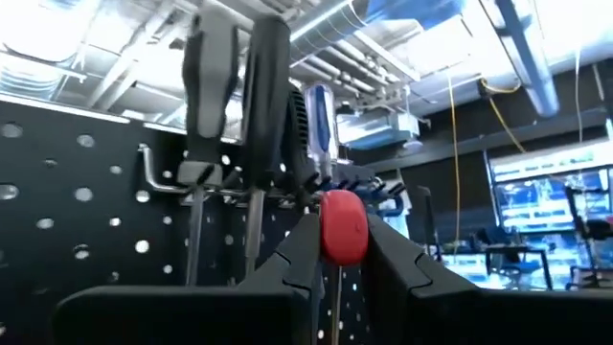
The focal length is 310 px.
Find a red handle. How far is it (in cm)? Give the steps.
Location: (343, 218)
Endpoints: (342, 189), (346, 265)
Span in pixels = sqrt((346 - 342)**2 + (265 - 189)**2) = 76 px
Physical span ~ 2.3 cm
Distance from the camera = focal length * physical span / span in pixels = 310 * 2.3 / 76 = 9.4 cm
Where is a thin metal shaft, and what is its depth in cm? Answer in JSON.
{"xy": [198, 193], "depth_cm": 17.8}
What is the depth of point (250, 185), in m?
0.19
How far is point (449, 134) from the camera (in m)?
4.62
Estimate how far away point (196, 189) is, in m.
0.18
